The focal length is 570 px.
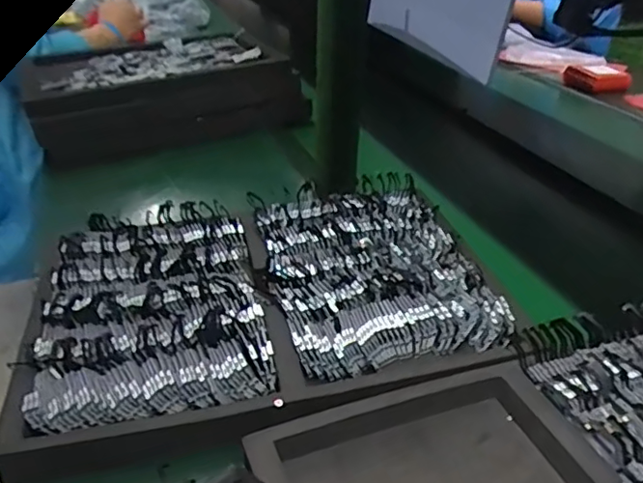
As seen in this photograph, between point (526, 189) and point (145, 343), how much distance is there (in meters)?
0.777

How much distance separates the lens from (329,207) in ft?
2.156

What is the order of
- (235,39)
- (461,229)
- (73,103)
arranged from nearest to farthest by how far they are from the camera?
(461,229)
(73,103)
(235,39)

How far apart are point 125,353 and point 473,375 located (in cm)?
28.4

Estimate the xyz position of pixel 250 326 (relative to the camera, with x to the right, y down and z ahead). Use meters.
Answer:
(-0.062, 0.075, 0.501)

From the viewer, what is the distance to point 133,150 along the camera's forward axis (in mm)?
878

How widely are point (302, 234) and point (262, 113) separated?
1.500 ft

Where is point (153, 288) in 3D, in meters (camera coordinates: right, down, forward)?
(-0.159, 0.044, 0.539)

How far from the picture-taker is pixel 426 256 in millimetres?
581

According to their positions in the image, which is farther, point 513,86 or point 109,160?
point 513,86

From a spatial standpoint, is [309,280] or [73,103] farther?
[73,103]

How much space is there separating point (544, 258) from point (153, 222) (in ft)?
2.511

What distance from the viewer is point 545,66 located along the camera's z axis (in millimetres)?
1370

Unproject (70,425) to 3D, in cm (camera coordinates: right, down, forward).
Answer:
(-18.6, 13.6, 42.5)

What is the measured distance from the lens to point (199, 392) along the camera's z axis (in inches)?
17.62

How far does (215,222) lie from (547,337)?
1.170 ft

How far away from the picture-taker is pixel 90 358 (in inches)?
18.54

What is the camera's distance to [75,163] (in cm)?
85.1

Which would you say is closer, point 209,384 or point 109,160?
point 209,384

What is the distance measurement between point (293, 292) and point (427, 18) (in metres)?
0.791

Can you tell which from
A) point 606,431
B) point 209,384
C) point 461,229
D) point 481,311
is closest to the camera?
point 606,431

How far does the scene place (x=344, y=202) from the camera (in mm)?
659

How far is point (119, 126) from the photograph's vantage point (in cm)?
86.9
